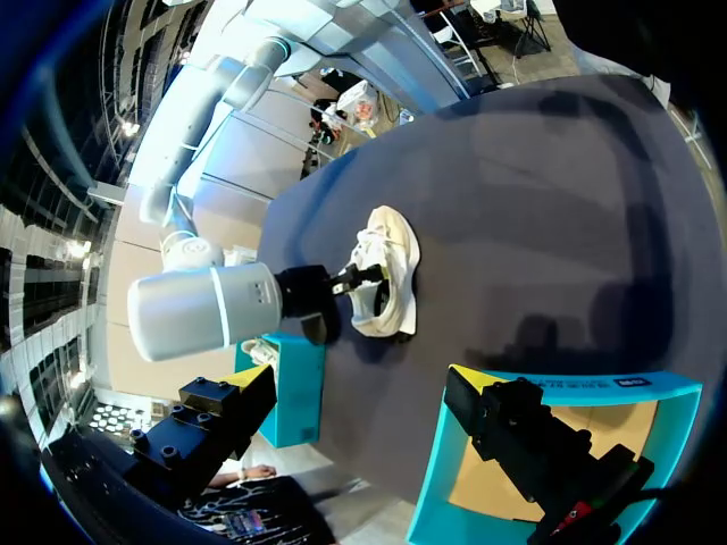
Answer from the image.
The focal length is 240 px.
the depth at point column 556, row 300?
28.3 cm
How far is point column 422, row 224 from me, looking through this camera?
49.7 cm
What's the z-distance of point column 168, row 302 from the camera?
18.5 cm
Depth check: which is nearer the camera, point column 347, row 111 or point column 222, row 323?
point column 222, row 323
